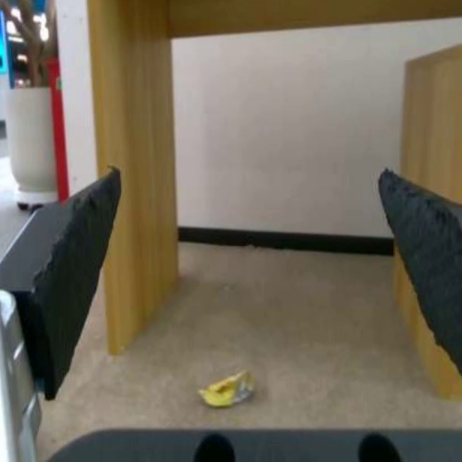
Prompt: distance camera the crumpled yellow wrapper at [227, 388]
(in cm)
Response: about 73.9 centimetres

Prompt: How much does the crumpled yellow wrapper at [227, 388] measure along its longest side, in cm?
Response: about 11.0 centimetres

